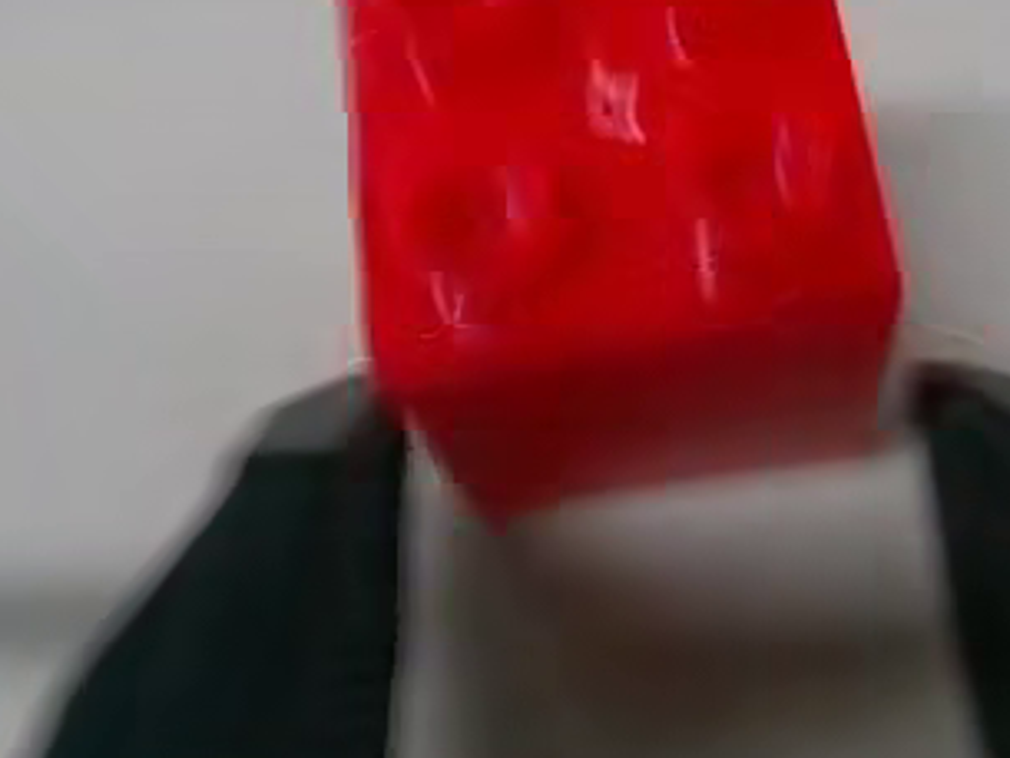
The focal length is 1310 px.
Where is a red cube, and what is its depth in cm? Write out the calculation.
Position in the image: (630, 263)
Endpoints: (359, 241), (869, 142)
Size in the image = √((869 - 359)² + (241 - 142)²) = 520 px
Physical size ≈ 3.3 cm
Depth = focal length × physical size / size in the image = 1310 × 3.3 / 520 = 8.3 cm
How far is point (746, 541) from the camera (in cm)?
10.0
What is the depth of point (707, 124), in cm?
8.4
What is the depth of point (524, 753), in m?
0.095
